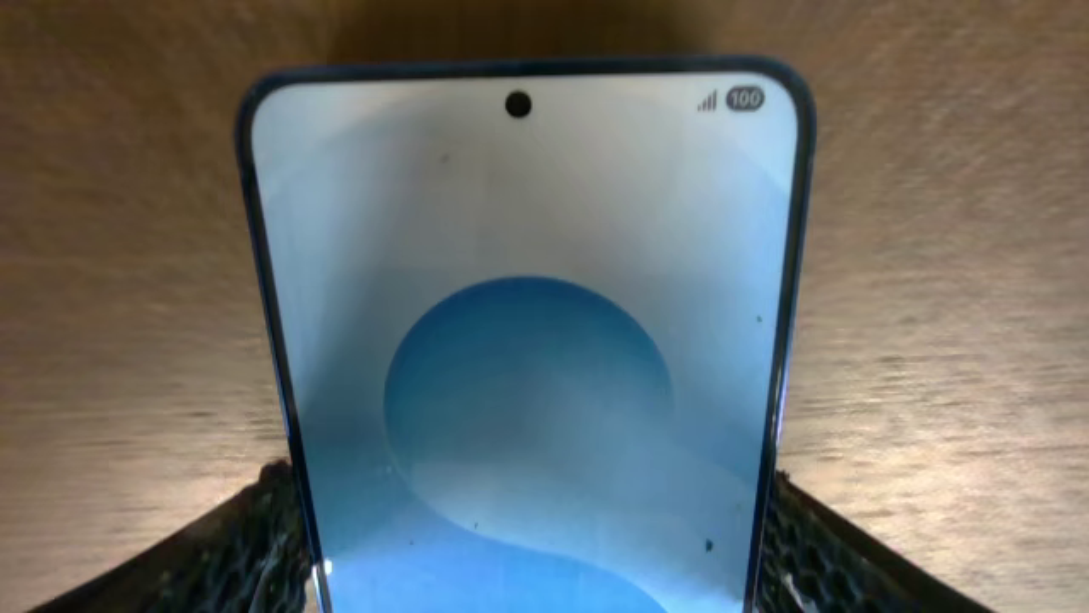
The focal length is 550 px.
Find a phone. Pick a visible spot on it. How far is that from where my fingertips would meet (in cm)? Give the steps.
Where the fingertips would meet: at (539, 503), depth ≈ 9.5 cm
Phone: at (528, 218), depth ≈ 7.0 cm
Forward = object depth − fingertip depth = 7.0 − 9.5 = -2.5 cm
Right of the fingertips ≈ -0.1 cm
Down from the fingertips ≈ -4.5 cm
Total distance = √(forward² + right² + down²) = √((-2.5)² + (-0.1)² + (-4.5)²) = 5.1 cm
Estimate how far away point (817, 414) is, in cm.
10.4
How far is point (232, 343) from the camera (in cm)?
10.1
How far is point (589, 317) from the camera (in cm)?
7.4
